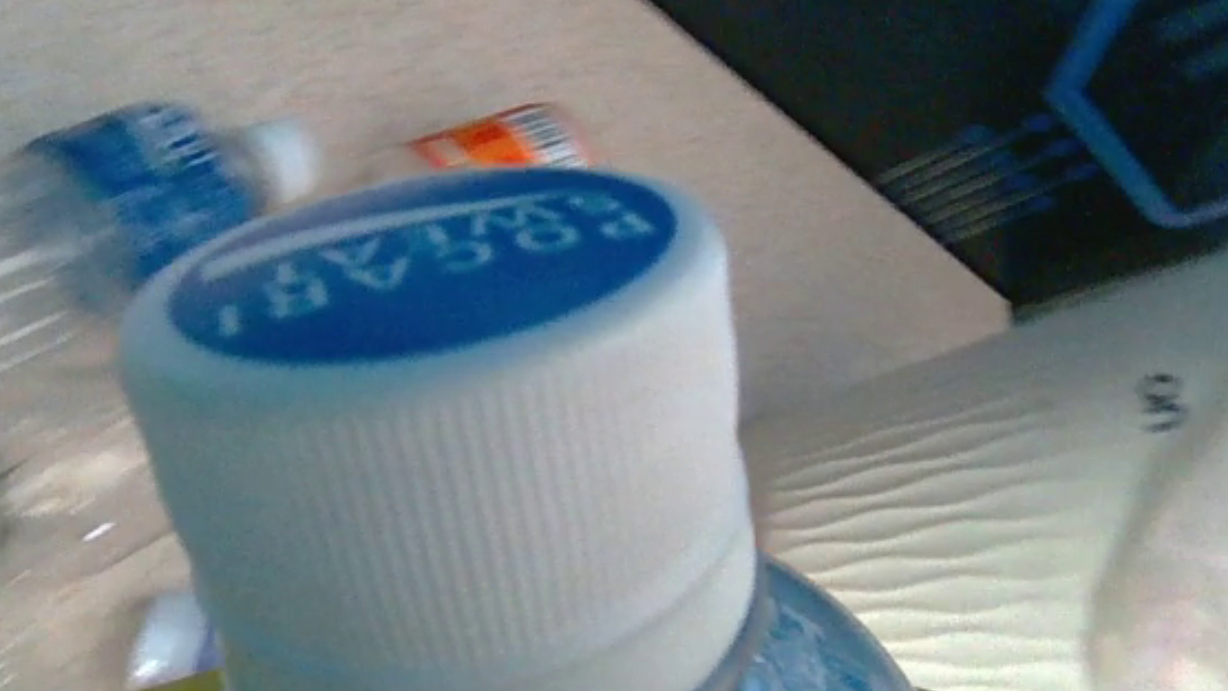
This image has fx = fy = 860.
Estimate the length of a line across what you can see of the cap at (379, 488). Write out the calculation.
Physical size ≈ 3.8 cm
Endpoints: (171, 509), (738, 452)
Size in pixels = √((738 - 171)² + (509 - 452)²) = 570 px
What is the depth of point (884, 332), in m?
0.654
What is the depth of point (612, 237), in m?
0.061
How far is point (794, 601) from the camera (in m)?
0.070
